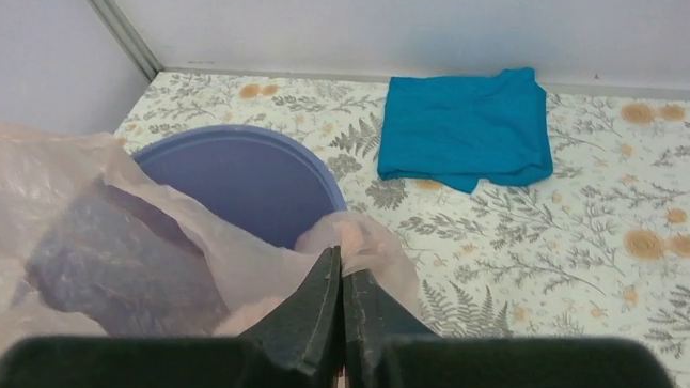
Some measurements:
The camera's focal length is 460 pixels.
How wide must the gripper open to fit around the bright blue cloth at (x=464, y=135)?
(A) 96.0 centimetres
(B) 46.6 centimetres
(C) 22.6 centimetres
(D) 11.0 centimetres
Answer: C
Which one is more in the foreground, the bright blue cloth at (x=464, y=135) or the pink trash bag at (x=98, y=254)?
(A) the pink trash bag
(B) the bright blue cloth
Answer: A
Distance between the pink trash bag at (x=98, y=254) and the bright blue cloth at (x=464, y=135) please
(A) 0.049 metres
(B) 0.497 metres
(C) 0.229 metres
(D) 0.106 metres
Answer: B
